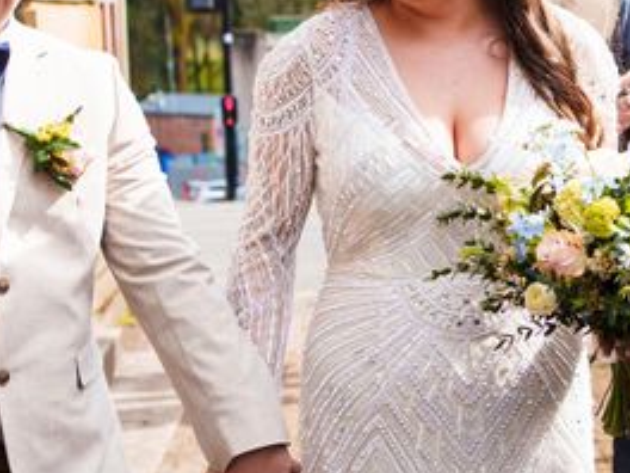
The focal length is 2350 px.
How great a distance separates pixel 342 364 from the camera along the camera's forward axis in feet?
15.2

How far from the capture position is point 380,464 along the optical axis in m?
4.60

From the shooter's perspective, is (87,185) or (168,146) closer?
(87,185)

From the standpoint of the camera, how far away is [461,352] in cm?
459

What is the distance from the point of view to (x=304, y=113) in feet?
15.8

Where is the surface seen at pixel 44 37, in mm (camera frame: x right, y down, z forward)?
(-538, -396, 4682)

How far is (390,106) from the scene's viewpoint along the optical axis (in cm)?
474

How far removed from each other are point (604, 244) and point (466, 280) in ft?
1.17

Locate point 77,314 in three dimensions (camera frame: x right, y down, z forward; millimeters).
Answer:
(-449, 147, 4458)

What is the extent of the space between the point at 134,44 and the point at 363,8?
231 ft

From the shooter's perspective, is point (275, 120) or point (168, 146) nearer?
point (275, 120)

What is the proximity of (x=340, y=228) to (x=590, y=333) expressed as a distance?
0.56 meters

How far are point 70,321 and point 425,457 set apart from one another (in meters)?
0.75

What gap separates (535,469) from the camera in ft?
15.1

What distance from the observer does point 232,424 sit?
460cm

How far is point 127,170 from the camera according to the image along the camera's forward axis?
4.68 metres

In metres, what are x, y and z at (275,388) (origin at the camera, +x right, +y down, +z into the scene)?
(-0.08, 0.31, 4.77)

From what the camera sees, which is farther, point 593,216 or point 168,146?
point 168,146

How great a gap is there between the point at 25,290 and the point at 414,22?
1.08 meters

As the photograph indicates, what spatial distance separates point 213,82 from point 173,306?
234ft

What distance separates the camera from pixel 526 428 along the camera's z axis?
15.1 feet
